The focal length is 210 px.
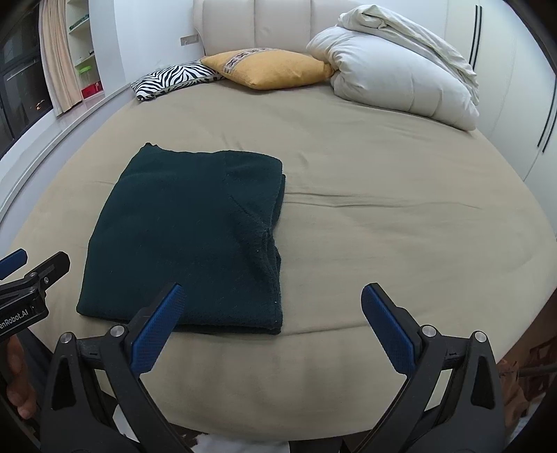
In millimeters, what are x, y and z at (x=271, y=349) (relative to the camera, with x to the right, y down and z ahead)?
(-1, 97, 150)

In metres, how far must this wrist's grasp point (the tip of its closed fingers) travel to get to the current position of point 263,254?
0.06

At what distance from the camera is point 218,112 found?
1.449ft

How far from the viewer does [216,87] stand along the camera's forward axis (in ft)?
1.99

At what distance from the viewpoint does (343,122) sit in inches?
16.57

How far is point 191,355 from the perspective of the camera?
14.2cm

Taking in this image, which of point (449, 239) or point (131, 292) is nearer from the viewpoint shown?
point (131, 292)

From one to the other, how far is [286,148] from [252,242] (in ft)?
0.68

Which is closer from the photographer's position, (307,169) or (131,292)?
(131,292)

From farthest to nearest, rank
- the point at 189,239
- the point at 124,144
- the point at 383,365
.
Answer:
1. the point at 124,144
2. the point at 189,239
3. the point at 383,365

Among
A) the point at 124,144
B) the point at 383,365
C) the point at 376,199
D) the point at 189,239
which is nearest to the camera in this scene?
the point at 383,365

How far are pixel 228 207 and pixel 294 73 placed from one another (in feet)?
1.70

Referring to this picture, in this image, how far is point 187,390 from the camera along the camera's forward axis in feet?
0.40

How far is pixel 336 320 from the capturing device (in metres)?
0.17

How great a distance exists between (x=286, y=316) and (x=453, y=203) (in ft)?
1.07

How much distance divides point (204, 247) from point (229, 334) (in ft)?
0.26

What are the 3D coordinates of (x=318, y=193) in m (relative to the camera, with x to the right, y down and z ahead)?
(0.056, -0.042, 0.265)

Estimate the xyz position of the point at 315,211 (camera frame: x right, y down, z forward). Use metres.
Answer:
(0.048, -0.017, 0.244)

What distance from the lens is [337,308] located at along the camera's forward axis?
0.17 meters

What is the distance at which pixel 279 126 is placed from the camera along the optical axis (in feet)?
1.28

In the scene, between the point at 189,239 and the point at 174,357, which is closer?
the point at 174,357

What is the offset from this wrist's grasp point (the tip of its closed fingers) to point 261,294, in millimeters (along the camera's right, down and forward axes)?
(-10, 18, 36)

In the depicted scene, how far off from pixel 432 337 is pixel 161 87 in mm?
865

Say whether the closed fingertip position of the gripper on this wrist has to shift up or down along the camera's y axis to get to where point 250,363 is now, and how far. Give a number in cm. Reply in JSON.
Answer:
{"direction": "down", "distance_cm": 7.0}

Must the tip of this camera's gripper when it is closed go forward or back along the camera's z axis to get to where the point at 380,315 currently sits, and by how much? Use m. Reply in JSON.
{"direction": "back", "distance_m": 0.041}

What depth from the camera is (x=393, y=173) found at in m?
0.31

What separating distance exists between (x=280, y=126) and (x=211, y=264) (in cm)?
31.6
